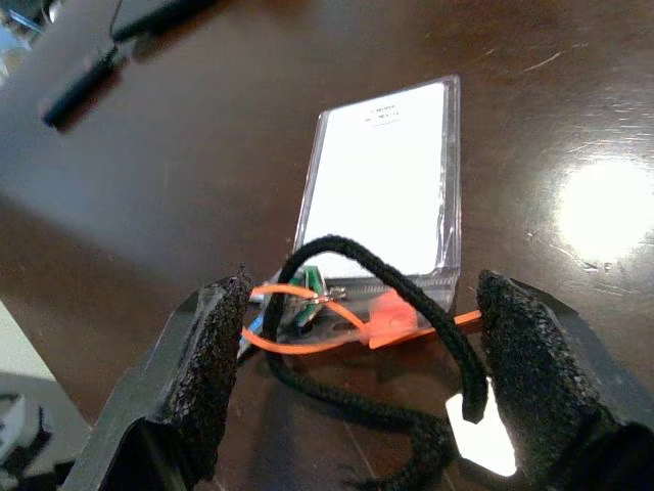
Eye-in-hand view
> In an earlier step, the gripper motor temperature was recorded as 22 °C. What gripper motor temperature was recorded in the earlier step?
The recorded gripper motor temperature was 22 °C.
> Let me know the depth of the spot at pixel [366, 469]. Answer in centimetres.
~11.2 cm.
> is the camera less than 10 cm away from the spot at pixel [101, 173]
Nope.
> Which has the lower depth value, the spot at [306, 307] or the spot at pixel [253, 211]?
The spot at [306, 307].
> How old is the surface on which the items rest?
The age of the surface cannot be determined from the photo.
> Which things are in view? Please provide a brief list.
Clear badge holder, black cord, orange cord, dark tabletop, gripper fingers
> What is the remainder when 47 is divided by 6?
Five
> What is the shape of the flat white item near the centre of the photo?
Rectangular
